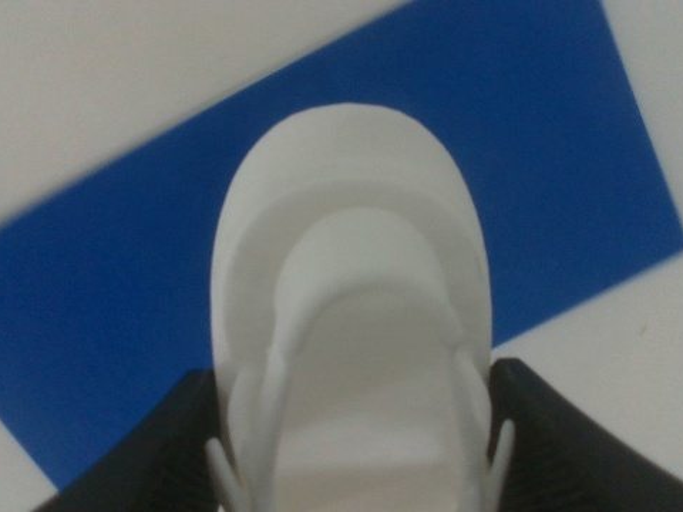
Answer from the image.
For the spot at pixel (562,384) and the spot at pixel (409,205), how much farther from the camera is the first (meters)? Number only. 0.056
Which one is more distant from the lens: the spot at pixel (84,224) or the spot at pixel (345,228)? spot at pixel (84,224)
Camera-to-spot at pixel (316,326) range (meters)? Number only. 0.113
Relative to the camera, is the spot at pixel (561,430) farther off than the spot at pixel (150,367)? No
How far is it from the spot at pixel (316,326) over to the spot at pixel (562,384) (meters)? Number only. 0.128
